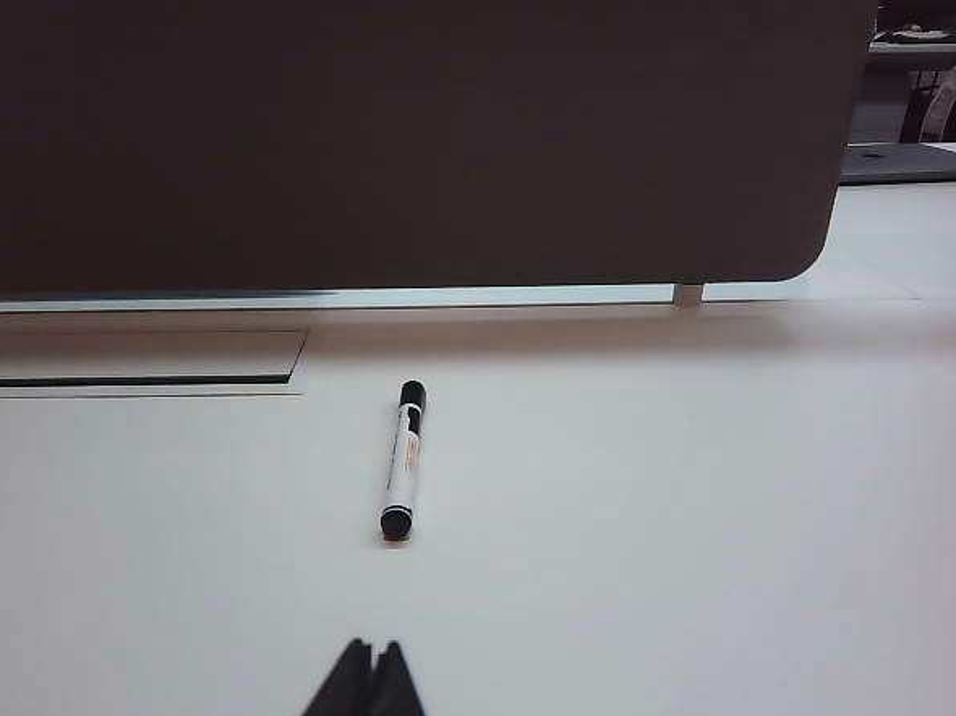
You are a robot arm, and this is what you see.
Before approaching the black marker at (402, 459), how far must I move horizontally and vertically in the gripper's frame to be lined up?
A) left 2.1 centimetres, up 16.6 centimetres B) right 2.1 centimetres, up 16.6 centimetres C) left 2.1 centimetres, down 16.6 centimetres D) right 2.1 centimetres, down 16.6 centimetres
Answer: C) left 2.1 centimetres, down 16.6 centimetres
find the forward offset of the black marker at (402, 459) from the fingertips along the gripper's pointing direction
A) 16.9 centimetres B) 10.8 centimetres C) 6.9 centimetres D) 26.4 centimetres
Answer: D) 26.4 centimetres
